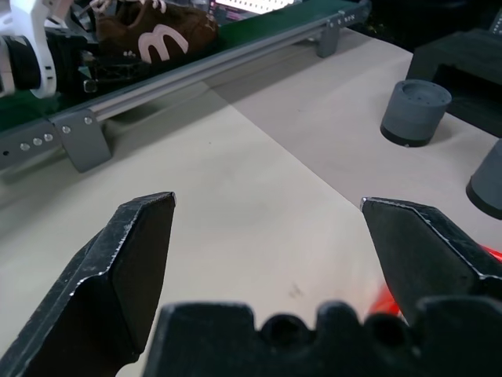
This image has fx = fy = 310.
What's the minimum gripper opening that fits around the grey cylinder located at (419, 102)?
0.063 meters
